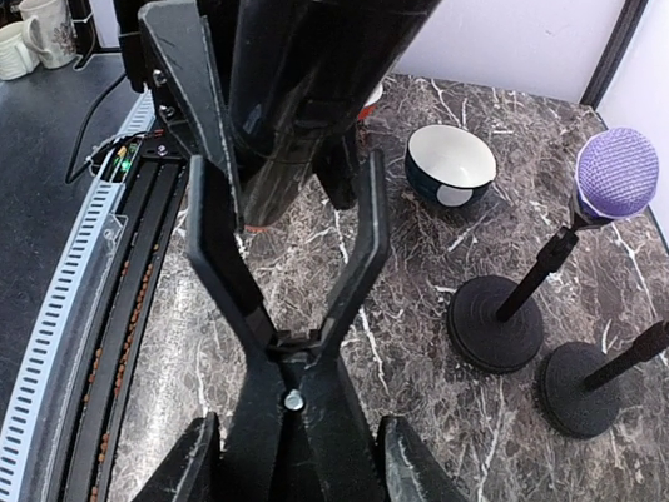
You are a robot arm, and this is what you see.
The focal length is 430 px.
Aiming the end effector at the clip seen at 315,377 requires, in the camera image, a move up.
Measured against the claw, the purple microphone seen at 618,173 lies right.
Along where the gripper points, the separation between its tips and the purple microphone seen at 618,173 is ten centimetres.
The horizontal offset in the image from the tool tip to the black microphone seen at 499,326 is twenty-one centimetres to the right.
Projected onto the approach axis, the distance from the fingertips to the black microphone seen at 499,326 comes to twenty-five centimetres.
